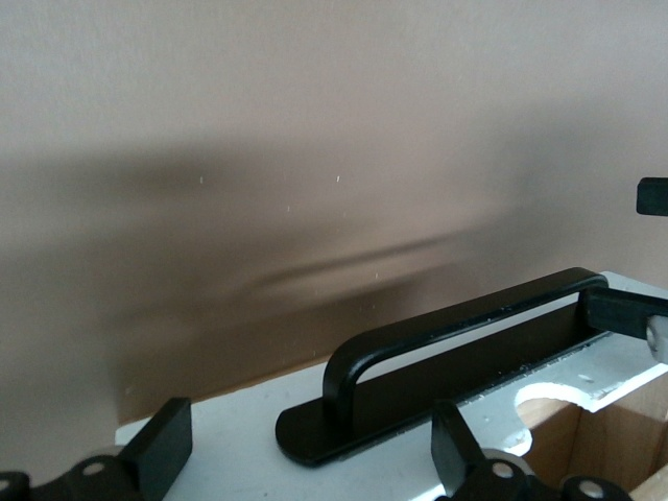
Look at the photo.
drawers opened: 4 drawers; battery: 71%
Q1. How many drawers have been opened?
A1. 4 drawers

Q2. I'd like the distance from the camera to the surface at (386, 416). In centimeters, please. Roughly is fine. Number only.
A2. 17

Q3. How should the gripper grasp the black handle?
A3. Close the fingers around its raised bar

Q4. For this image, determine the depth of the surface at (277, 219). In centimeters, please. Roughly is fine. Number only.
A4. 28

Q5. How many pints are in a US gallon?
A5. There are eight US pints in one US gallon.

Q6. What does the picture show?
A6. A black pull handle is mounted on a pale surface beside a plain wall with soft shadows, with black gripper parts at the edges and some wood at the lower right.

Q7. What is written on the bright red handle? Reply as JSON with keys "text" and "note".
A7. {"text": null, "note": "The handle is black, not red, and no writing is visible on it."}

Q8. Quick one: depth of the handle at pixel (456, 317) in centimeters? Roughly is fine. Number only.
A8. 19

